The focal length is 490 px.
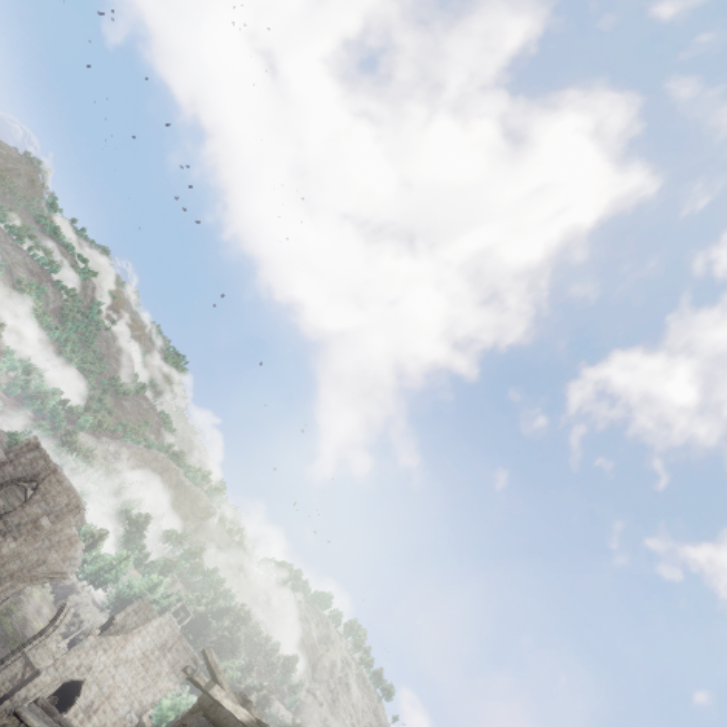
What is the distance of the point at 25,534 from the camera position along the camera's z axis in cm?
2943

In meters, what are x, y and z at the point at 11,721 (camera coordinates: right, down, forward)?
(-13.85, 14.08, 17.66)

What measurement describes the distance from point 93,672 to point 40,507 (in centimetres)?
1082

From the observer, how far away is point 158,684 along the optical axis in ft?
96.0

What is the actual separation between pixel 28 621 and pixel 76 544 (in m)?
26.2

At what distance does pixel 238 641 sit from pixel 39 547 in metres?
50.0

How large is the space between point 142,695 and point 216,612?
48.3m

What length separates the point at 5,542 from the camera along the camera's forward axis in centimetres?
2878

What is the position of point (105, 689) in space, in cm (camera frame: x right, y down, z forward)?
(-1584, 1999, 2798)

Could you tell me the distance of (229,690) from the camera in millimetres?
8277

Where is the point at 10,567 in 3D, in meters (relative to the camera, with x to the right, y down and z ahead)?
(-22.01, 12.73, 28.64)

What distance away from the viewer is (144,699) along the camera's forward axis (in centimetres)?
2859

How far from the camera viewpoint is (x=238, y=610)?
71616 mm

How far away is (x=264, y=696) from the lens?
69715 mm

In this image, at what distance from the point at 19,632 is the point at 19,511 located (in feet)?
70.3

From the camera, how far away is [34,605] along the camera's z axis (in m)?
52.8

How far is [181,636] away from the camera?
31069 millimetres
